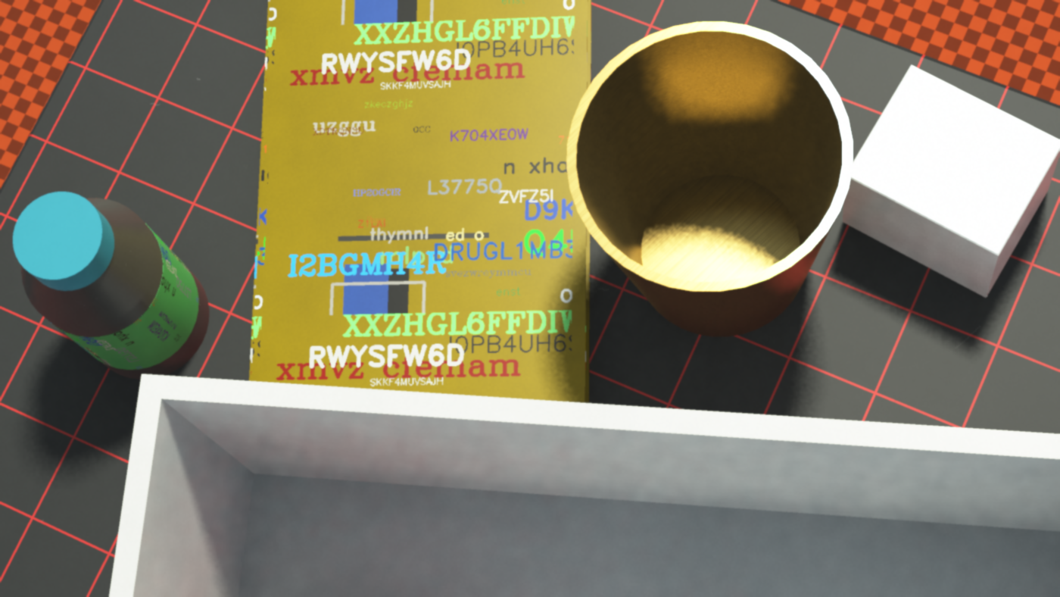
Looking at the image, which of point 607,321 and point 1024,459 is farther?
point 607,321

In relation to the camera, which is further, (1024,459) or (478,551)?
(478,551)

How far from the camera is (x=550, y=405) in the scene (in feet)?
2.116

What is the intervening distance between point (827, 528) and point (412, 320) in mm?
163

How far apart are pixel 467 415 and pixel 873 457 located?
122mm

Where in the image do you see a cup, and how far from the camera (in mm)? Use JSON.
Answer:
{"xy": [711, 171], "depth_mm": 778}

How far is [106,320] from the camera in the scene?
0.721 meters

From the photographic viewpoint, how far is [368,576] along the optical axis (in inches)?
29.80

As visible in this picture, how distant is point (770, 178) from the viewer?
2.520 feet

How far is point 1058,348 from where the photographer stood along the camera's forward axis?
0.752 m

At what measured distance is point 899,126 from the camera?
0.727 meters

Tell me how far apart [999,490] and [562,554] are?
0.158 meters

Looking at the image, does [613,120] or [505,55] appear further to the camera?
[505,55]

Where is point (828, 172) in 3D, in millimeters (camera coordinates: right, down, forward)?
(97, -41, 701)

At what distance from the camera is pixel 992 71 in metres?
1.649

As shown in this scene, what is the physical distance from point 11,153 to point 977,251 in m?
1.162

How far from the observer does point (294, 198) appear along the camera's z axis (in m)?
0.786

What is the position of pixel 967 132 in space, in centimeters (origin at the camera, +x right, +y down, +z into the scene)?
(14.7, -5.6, 72.4)
